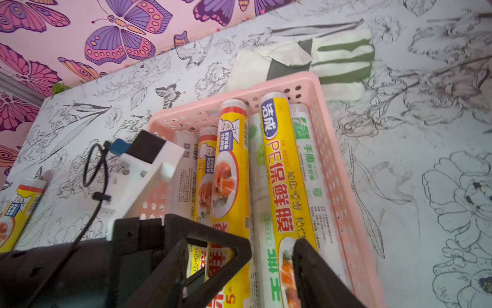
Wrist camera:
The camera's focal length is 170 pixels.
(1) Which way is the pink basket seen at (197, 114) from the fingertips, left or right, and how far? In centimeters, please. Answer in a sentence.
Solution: The left/right gap between the gripper fingers and the pink basket measures 7.2 cm to the left.
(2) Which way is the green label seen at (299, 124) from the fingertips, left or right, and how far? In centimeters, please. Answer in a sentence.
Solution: The left/right gap between the gripper fingers and the green label seen at (299, 124) measures 7.7 cm to the right.
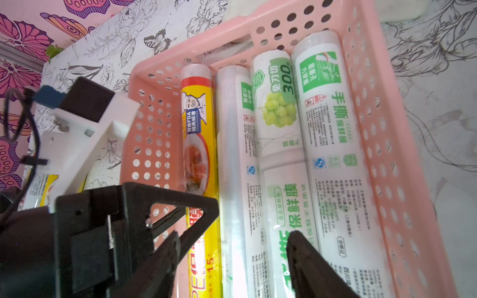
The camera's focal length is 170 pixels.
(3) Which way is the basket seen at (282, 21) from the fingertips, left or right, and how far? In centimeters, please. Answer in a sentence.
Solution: The left/right gap between the gripper fingers and the basket measures 4.4 cm to the right.
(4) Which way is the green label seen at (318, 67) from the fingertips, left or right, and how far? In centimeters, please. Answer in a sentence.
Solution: The left/right gap between the gripper fingers and the green label seen at (318, 67) measures 7.8 cm to the right.
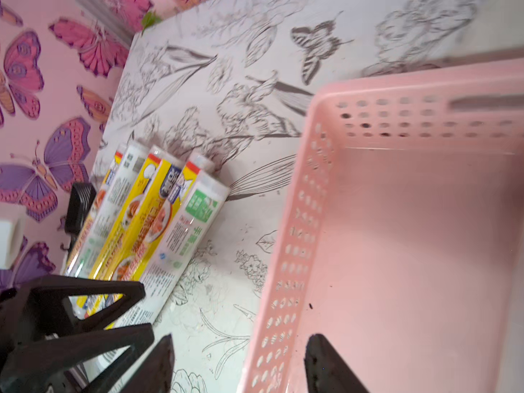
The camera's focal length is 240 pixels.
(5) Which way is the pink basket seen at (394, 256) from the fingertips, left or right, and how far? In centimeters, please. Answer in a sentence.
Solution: The left/right gap between the gripper fingers and the pink basket measures 13.5 cm to the right.
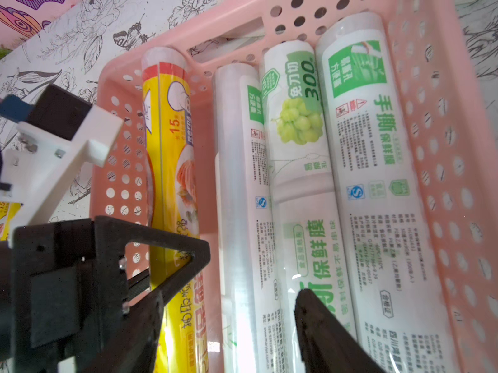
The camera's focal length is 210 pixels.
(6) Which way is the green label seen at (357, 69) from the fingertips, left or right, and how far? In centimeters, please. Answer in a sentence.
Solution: The left/right gap between the gripper fingers and the green label seen at (357, 69) measures 8.5 cm to the right.
